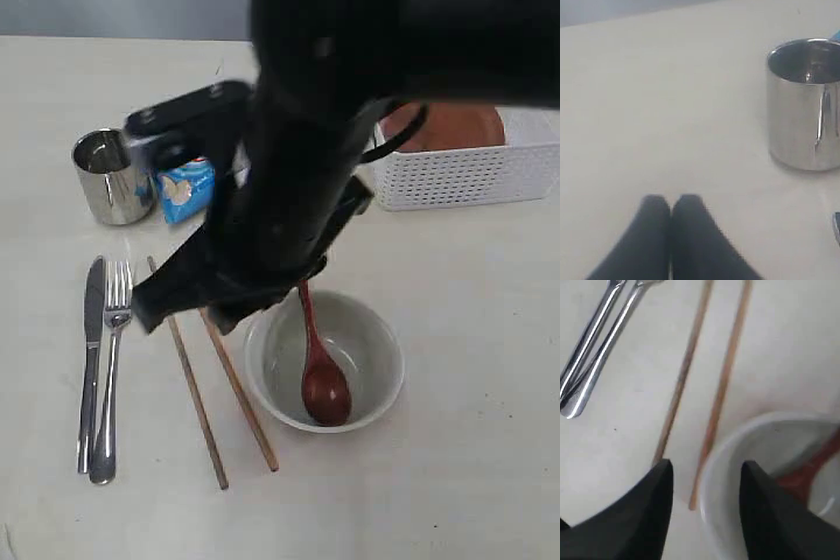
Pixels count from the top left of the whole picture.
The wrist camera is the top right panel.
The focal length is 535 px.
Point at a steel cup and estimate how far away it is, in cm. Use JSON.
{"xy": [815, 104], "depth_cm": 34.2}
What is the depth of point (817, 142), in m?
0.36
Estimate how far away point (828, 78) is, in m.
0.38
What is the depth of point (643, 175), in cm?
40.3
